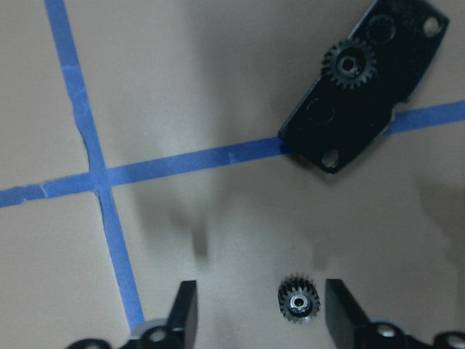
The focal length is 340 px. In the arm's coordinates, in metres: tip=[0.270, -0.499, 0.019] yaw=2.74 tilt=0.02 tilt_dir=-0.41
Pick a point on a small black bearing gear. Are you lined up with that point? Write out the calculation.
Small black bearing gear: at (299, 299)
Where the gripper would land: (258, 276)
Gap right in the picture ≈ 0.021 m
Gap up in the picture ≈ -0.012 m
Picture right, in the arm's axes = (cos(yaw), sin(yaw)) = (cos(2.74), sin(2.74)) = (-0.920, 0.391)
Picture up, in the arm's axes = (-sin(yaw), cos(yaw)) = (-0.391, -0.920)
Move = gap right * picture right + gap up * picture up = 0.021 * (-0.920, 0.391) + (-0.012) * (-0.391, -0.920) = (-0.015, 0.019) m
New position = tip + move = (0.270, -0.499) + (-0.015, 0.019) = (0.255, -0.480) m
Distance to move = sqrt((-0.015)^2 + 0.019^2) = 0.024 m
Lined up (within 0.02 m)? 0.024 >= 0.02, so no
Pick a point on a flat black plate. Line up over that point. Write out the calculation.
Flat black plate: at (387, 81)
Where the gripper would land: (258, 276)
Gap right in the picture ≈ 0.060 m
Gap up in the picture ≈ 0.099 m
Picture right, in the arm's axes = (cos(yaw), sin(yaw)) = (cos(2.74), sin(2.74)) = (-0.920, 0.391)
Picture up, in the arm's axes = (-sin(yaw), cos(yaw)) = (-0.391, -0.920)
Move = gap right * picture right + gap up * picture up = 0.060 * (-0.920, 0.391) + 0.099 * (-0.391, -0.920) = (-0.094, -0.068) m
New position = tip + move = (0.270, -0.499) + (-0.094, -0.068) = (0.176, -0.567) m
Distance to move = sqrt((-0.094)^2 + (-0.068)^2) = 0.116 m
Already lined up (within 0.02 m)? 0.116 >= 0.02, so no
